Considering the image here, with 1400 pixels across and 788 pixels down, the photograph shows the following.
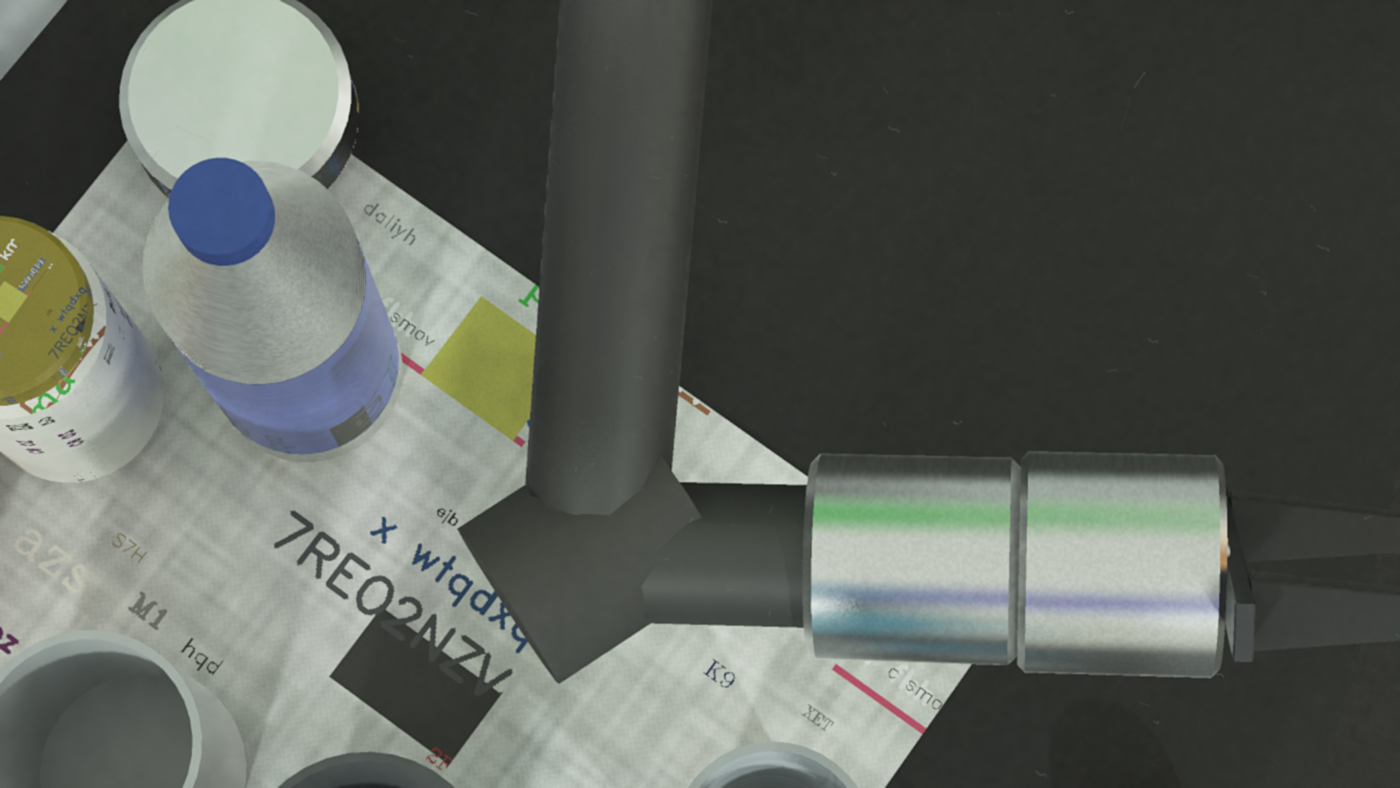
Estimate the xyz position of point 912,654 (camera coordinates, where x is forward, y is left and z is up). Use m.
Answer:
(0.887, -0.066, -0.081)

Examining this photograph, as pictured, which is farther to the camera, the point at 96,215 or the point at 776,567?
the point at 96,215

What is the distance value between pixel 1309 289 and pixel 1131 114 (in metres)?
0.094

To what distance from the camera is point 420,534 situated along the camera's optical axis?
41.00 inches

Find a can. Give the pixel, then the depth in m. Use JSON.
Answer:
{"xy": [238, 90], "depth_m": 1.041}

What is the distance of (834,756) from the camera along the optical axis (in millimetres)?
1025

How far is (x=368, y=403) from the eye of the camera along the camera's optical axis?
100.8 centimetres

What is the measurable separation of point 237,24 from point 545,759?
0.958 ft

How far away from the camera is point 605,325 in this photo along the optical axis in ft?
2.854

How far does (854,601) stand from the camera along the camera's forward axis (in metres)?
0.874

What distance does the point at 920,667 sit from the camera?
3.388 feet

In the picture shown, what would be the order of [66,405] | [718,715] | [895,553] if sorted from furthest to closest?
[718,715] → [66,405] → [895,553]

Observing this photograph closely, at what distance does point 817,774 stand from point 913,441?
16.2 centimetres

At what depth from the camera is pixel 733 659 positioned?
3.388 feet

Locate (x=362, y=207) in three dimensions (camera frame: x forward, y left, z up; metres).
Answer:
(1.069, 0.127, 0.070)

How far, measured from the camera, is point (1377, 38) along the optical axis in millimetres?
1089

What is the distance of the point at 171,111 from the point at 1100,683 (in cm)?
39.7

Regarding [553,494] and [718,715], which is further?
[718,715]
